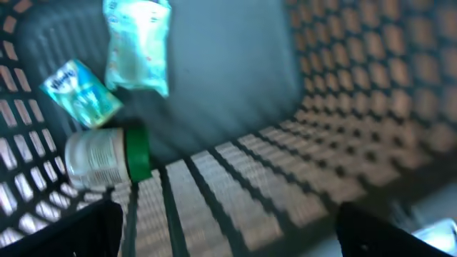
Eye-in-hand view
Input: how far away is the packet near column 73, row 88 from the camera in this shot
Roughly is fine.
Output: 0.26 m
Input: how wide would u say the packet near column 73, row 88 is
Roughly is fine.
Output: 0.05 m
